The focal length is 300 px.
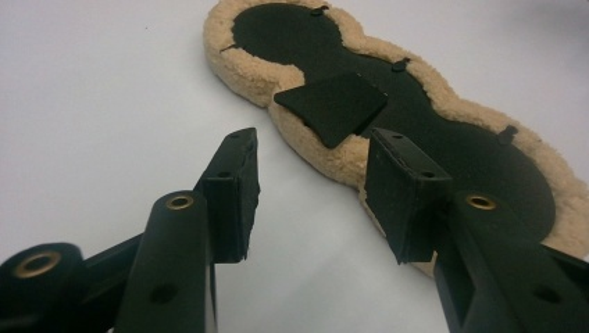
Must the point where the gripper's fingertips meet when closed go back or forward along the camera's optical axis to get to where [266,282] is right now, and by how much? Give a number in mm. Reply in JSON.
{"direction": "forward", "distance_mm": 51}

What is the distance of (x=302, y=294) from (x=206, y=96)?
0.521ft

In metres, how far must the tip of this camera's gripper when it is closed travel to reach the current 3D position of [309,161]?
0.092

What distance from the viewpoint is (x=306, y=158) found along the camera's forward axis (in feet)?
0.655

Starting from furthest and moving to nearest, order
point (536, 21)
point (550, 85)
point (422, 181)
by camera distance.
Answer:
point (536, 21) → point (550, 85) → point (422, 181)

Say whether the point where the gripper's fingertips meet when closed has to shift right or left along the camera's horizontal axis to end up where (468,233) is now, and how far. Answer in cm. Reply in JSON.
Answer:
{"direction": "right", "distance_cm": 3.3}

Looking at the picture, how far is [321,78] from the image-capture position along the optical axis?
22.5cm

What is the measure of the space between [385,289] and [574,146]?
21.9 cm

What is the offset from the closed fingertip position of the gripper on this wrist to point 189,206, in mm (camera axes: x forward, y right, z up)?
(-32, -31, -15)

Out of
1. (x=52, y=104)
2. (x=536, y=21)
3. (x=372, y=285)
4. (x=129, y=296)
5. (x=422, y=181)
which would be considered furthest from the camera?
(x=536, y=21)

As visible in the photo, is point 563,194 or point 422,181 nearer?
point 422,181

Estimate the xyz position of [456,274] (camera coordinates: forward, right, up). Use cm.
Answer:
(7.3, 3.9, -2.6)

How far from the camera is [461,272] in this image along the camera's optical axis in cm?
7.1

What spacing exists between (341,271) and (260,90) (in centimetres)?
13.5

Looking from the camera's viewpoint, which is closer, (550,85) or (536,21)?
(550,85)

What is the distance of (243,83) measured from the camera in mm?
221

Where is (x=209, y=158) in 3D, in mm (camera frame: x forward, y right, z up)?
(198, -56, 5)

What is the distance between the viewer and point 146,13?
29.3 cm

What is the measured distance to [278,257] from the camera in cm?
16.7

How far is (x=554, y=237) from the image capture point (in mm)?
172

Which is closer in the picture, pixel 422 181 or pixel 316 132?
pixel 422 181

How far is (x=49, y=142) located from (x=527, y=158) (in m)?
0.317

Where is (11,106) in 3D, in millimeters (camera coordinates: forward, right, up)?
(207, -195, 42)

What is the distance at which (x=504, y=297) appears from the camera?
51 millimetres

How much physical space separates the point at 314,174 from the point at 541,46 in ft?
1.115

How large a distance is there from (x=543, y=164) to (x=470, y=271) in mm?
189

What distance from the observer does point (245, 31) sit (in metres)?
0.247
